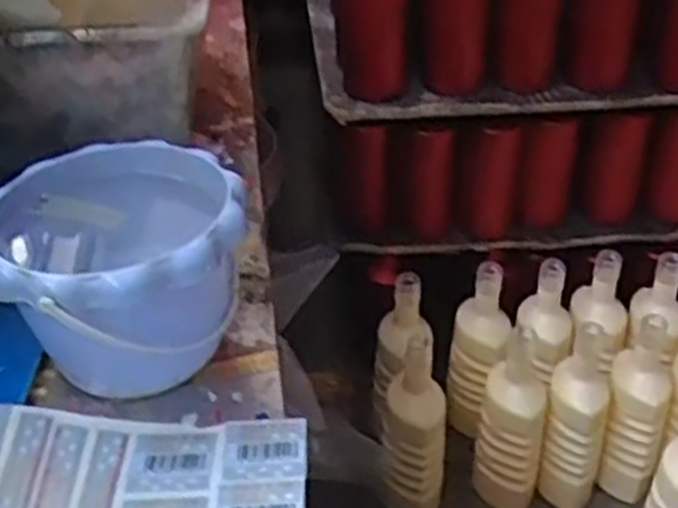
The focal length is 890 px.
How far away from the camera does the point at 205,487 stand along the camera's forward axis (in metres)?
0.496

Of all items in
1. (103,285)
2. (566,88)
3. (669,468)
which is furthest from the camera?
(566,88)

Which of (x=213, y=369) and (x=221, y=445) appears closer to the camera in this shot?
(x=221, y=445)

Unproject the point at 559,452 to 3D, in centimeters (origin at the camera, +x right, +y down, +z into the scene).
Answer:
(27.4, 24.7, 110.7)

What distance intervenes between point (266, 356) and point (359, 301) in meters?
0.782

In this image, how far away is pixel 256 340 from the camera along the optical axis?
1.959 feet

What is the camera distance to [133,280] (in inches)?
18.66

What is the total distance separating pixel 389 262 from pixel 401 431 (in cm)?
30.7

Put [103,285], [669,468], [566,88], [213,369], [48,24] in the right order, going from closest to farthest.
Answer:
[103,285]
[213,369]
[48,24]
[669,468]
[566,88]

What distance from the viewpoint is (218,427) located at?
0.531 metres

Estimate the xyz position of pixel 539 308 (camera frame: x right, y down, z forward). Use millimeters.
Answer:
(262, 71, 1165)

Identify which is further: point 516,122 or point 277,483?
point 516,122

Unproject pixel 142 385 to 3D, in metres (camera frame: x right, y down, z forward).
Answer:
(-0.119, 0.079, 0.541)

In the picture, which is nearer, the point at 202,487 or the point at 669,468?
the point at 202,487

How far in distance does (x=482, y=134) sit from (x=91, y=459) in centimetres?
78.6

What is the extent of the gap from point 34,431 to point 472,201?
0.847 meters

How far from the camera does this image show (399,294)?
112.9 centimetres

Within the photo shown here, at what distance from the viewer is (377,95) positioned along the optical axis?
3.971 ft

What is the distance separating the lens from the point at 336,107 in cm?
110.6

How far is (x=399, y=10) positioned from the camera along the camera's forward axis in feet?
3.440

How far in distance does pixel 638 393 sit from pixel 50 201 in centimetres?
77.5

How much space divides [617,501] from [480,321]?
304 mm

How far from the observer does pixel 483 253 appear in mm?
1286
